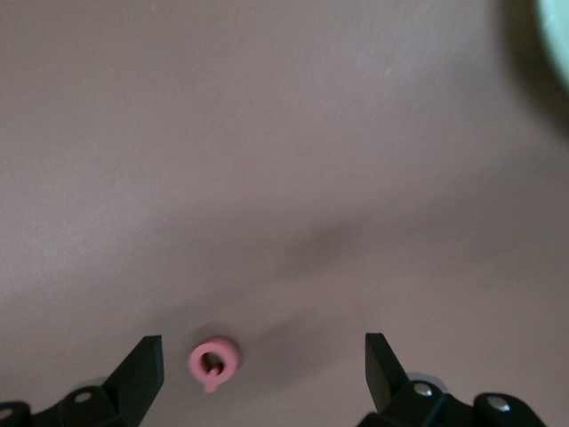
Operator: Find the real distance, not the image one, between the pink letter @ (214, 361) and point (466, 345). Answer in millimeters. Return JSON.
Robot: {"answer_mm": 177}
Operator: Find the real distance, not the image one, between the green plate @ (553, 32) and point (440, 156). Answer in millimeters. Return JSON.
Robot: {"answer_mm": 80}
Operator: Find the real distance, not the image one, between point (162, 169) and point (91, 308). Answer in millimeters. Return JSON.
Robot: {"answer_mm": 114}
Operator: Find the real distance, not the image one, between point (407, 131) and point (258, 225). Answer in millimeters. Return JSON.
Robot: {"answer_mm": 112}
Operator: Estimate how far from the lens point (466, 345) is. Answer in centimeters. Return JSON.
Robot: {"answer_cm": 23.6}
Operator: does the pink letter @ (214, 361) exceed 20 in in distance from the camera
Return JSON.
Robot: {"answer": false}
